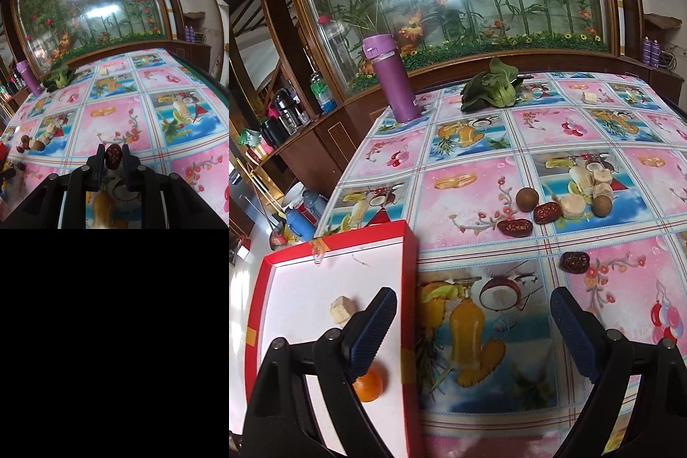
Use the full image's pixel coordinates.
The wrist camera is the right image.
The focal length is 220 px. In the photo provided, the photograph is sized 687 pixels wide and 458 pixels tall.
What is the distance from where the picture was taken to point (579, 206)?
185 millimetres

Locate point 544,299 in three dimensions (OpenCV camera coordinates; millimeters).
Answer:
(68, 56, 155)

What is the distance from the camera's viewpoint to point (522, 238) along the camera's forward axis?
195 mm

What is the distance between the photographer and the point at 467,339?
0.153 meters

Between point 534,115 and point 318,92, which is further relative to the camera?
point 318,92

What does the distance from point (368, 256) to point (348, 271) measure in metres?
0.030

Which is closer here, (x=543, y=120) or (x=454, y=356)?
(x=454, y=356)

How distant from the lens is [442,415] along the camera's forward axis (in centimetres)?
11.6

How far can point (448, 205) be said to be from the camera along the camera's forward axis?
0.245 meters

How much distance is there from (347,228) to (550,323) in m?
0.255

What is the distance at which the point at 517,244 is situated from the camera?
19.3 cm

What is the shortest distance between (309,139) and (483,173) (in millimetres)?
1354

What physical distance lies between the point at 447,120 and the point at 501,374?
406 mm

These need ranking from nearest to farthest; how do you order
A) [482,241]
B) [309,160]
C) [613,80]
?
[482,241] < [613,80] < [309,160]

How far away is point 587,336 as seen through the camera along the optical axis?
2.54 inches

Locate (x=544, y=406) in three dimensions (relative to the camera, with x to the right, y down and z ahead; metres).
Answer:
(0.057, 0.124, 0.103)

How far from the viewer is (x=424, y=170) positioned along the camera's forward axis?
0.974 ft
